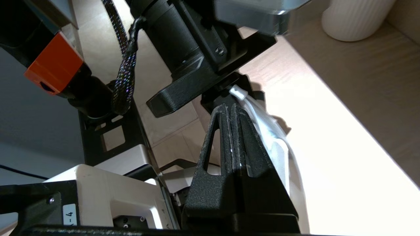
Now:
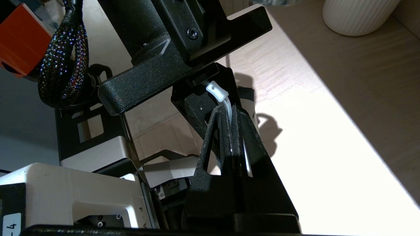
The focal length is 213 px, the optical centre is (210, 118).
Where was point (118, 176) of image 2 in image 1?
[143, 180]
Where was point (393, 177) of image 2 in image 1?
[397, 166]
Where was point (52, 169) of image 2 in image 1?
[93, 171]
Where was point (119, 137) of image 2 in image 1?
[140, 145]
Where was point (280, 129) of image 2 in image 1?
[289, 128]
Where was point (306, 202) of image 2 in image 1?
[317, 193]
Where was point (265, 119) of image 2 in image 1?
[274, 119]
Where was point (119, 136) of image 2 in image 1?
[139, 145]
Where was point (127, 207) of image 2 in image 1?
[151, 209]
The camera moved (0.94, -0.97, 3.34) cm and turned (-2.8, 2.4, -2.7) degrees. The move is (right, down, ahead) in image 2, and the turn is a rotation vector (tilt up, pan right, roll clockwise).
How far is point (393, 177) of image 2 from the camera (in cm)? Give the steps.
Match in image 1: (397, 166)
Lens distortion: small
Without the rotation = (397, 166) rotated by (2.8, -2.4, 2.7) degrees = (378, 162)
Shift in x = 378 - 393 = -15 px
Pixels from centre = 378 - 210 = 168 px
Depth = (focal length · move right - pixels from centre · move ahead) / shift = (213 · 0.94 - 168 · 3.34) / (-15) = (200.22 - 561.12) / (-15) = -360.9 / (-15) = 24.1 cm
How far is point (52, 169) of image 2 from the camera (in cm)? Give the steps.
Match in image 1: (93, 171)
Lens distortion: small
Without the rotation = (93, 171) rotated by (2.8, -2.4, 2.7) degrees = (80, 155)
Shift in x = 80 - 52 = 28 px
Pixels from centre = 80 - 210 = -130 px
Depth = (focal length · move right - pixels from centre · move ahead) / shift = (213 · 0.94 - (-130) · 3.34) / 28 = (200.22 - (-434.2)) / 28 = 634.42 / 28 = 22.7 cm
